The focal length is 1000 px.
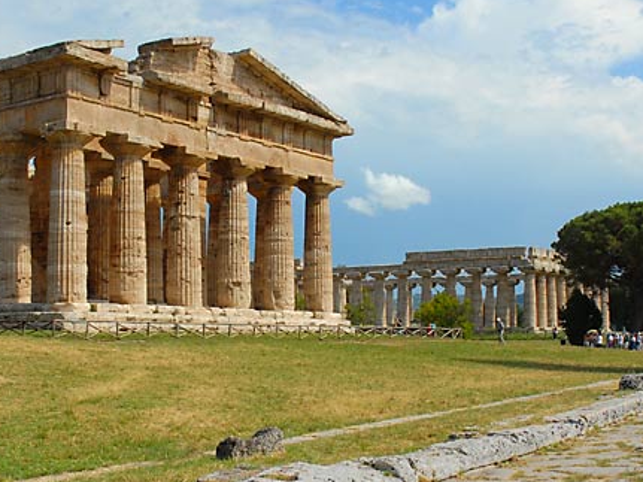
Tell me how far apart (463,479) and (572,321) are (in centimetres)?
5103

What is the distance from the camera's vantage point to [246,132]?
44421mm

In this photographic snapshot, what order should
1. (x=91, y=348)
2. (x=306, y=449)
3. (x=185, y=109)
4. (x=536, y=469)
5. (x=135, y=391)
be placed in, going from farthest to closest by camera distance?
(x=185, y=109) > (x=91, y=348) > (x=135, y=391) > (x=306, y=449) > (x=536, y=469)

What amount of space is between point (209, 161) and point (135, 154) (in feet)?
16.6

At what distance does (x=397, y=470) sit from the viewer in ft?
31.1

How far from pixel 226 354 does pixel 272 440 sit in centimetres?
1711

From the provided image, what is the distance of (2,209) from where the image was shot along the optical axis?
122 feet

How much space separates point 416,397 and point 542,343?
36.4 m

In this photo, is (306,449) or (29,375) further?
(29,375)

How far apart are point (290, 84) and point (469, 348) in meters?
14.7

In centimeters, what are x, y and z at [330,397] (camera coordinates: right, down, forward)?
(19, 341, 2193)

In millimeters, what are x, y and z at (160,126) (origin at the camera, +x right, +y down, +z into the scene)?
(-6421, -4577, 39459)

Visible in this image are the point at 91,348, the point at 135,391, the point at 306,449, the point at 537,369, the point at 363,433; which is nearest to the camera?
the point at 306,449

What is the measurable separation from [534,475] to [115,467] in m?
6.00

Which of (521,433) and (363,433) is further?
(363,433)

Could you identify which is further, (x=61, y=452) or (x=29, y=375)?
(x=29, y=375)

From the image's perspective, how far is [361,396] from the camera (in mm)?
22568

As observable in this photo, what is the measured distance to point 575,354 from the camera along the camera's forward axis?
44201mm

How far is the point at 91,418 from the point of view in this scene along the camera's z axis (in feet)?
58.0

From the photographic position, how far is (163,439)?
53.5ft

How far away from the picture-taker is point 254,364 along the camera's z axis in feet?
90.8

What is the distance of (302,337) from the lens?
130ft

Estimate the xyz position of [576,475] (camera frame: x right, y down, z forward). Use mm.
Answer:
(2501, 2301, 10072)
